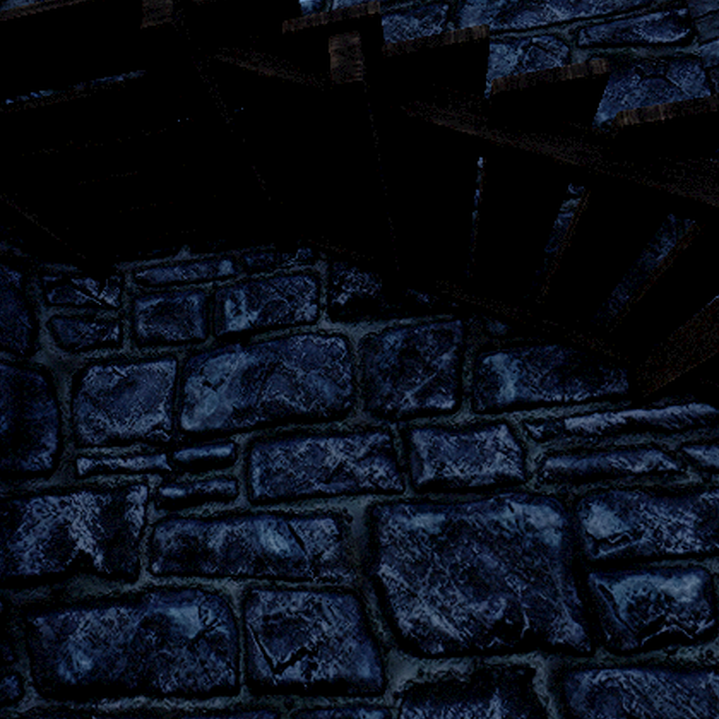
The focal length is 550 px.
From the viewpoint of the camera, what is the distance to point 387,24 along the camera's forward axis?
404 centimetres

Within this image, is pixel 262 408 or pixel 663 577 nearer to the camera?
pixel 663 577

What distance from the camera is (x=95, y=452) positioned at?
345 centimetres

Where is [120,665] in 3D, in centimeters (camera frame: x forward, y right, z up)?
(305, -140, -179)

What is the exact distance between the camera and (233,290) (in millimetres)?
3628

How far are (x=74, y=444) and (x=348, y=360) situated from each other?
1881 millimetres

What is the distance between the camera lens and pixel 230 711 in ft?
9.50

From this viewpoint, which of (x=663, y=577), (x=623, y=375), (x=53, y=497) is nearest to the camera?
(x=663, y=577)

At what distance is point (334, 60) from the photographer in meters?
1.77

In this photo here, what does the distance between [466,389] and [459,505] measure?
0.67m

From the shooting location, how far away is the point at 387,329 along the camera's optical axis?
3393mm

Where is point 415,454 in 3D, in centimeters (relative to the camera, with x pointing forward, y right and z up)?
(315, 32, -56)

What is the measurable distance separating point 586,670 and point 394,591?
1.02m

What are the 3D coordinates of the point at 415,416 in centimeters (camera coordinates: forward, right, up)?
(322, 32, -35)

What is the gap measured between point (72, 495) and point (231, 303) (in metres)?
1.60

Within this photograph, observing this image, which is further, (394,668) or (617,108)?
(617,108)

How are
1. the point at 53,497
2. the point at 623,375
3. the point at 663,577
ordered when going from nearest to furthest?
the point at 663,577 < the point at 623,375 < the point at 53,497

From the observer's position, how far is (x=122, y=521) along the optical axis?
329cm

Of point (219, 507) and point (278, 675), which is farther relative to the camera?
point (219, 507)

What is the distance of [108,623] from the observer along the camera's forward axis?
312cm

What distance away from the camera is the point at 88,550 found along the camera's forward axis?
3.27 m

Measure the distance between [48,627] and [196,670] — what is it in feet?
3.21

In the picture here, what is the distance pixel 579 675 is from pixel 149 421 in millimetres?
2830
